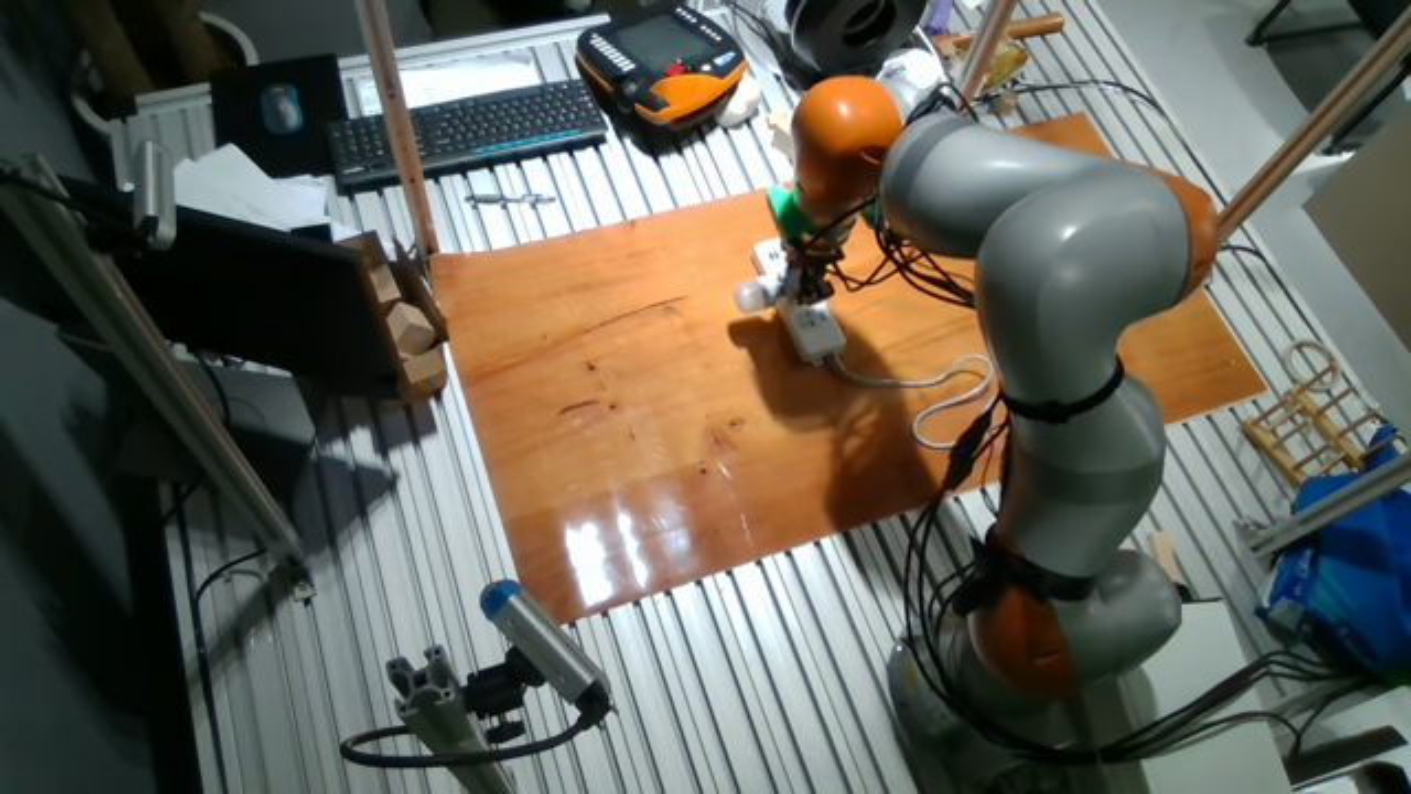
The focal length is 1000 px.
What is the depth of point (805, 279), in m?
1.43
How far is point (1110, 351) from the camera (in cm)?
83.9
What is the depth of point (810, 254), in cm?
135.8
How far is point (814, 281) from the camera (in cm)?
143.9
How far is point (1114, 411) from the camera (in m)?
0.86
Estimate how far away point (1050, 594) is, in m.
0.93
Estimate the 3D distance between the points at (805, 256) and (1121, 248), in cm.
60.8
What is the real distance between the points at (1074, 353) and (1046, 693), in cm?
35.3
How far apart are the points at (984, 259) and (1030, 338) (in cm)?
7.8
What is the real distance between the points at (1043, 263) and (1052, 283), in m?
0.02
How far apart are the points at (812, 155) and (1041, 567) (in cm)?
51.8
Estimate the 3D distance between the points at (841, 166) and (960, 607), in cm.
49.5
